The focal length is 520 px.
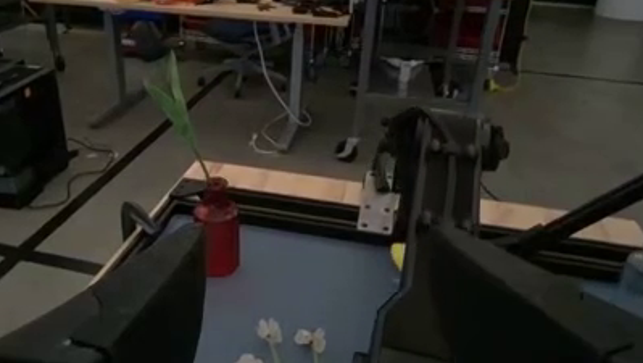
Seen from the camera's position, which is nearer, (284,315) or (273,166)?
(284,315)

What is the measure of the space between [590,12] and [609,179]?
173.05 inches

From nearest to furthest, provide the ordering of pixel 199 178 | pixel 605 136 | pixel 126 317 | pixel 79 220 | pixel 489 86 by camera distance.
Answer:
pixel 126 317, pixel 199 178, pixel 79 220, pixel 605 136, pixel 489 86

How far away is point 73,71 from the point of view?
12.991ft

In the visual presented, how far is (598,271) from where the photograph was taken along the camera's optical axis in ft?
2.433

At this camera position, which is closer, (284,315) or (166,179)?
(284,315)

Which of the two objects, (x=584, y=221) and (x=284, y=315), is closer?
(x=284, y=315)

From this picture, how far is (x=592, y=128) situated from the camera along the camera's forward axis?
3.501 m

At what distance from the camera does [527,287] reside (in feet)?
0.263

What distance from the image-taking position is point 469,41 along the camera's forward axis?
3.583 meters

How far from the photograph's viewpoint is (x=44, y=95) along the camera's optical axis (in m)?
2.350

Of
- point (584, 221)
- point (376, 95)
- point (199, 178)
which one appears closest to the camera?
point (584, 221)

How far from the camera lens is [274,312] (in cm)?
63.4

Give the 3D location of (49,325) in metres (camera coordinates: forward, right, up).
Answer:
(0.062, -0.034, -0.018)

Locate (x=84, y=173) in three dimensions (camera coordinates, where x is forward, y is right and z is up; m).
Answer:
(2.598, -1.225, 0.042)

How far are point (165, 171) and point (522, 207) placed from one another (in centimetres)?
212.7

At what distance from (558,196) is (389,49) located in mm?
1213

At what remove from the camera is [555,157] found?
3.081m

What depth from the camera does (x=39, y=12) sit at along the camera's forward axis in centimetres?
400.3

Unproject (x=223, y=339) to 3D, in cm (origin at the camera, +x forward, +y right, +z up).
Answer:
(58.7, -11.2, -17.7)

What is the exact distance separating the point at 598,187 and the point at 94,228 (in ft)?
8.072

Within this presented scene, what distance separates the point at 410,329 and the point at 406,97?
285.7 cm

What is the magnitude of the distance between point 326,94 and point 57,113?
1.919 metres
